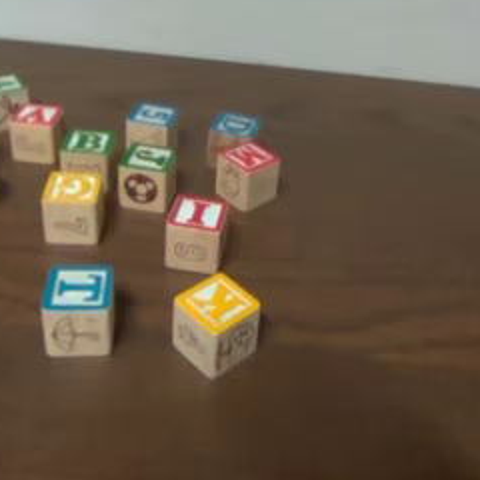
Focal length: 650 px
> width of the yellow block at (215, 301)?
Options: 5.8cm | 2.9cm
2.9cm
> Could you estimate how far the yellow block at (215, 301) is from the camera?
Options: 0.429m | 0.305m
0.305m
